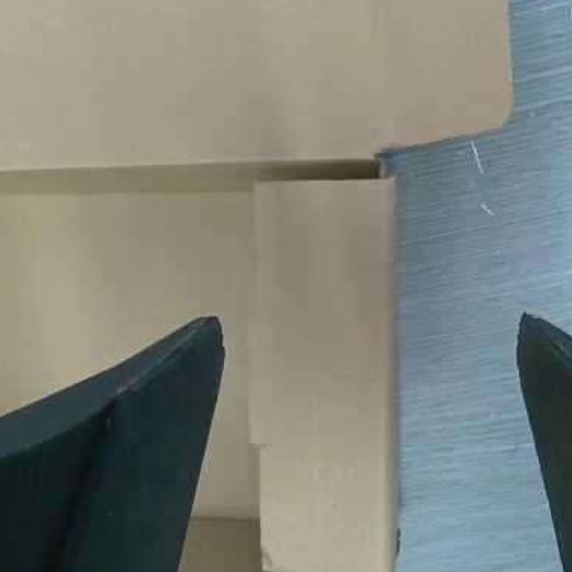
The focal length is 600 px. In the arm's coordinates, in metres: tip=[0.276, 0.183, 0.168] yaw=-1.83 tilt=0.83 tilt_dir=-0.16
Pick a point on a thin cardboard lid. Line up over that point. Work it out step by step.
Thin cardboard lid: at (117, 26)
Where the gripper would land: (392, 288)
Error right in the picture ≈ -0.122 m
Error up in the picture ≈ 0.112 m
Picture right, in the arm's axes = (cos(yaw), sin(yaw)) = (cos(-1.83), sin(-1.83)) = (-0.256, -0.967)
Picture up, in the arm's axes = (-sin(yaw), cos(yaw)) = (0.967, -0.256)
Move = error right × picture right + error up × picture up = -0.122 × (-0.256, -0.967) + 0.112 × (0.967, -0.256) = (0.140, 0.089) m
New position = tip + move = (0.276, 0.183) + (0.140, 0.089) = (0.416, 0.272) m
Length of the move = √(0.140² + 0.089²) = 0.166 m
Already lined up (within 0.02 m)? 0.166 ≥ 0.02, so no
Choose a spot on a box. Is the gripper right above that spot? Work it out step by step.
Box: at (158, 83)
Where the gripper would land: (392, 288)
Error right in the picture ≈ -0.103 m
Error up in the picture ≈ 0.087 m
Picture right, in the arm's axes = (cos(yaw), sin(yaw)) = (cos(-1.83), sin(-1.83)) = (-0.256, -0.967)
Picture up, in the arm's axes = (-sin(yaw), cos(yaw)) = (0.967, -0.256)
Move = error right × picture right + error up × picture up = -0.103 × (-0.256, -0.967) + 0.087 × (0.967, -0.256) = (0.110, 0.077) m
New position = tip + move = (0.276, 0.183) + (0.110, 0.077) = (0.386, 0.260) m
Length of the move = √(0.110² + 0.077²) = 0.134 m
Lined up (within 0.02 m)? 0.134 ≥ 0.02, so no
